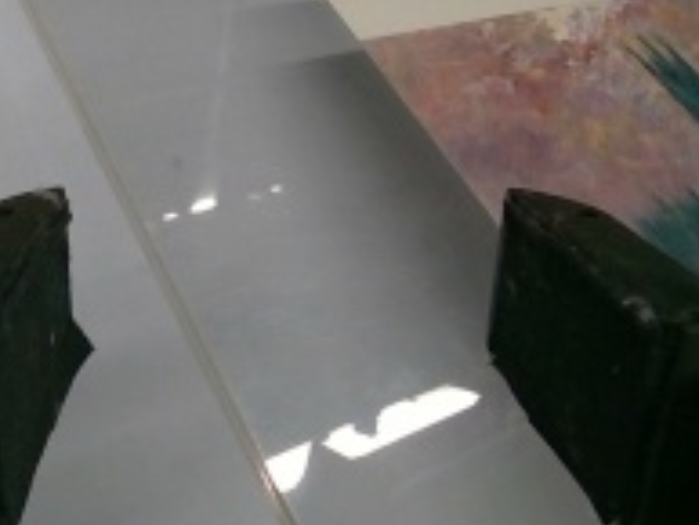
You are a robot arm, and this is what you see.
Between the point at (215, 56) and the point at (338, 182), how far is it, in mm?
46
Between the point at (414, 255) and the point at (186, 396), how far is it, in mm?
71
Between the point at (161, 371) and the point at (92, 66), how far is it, in mm?
76
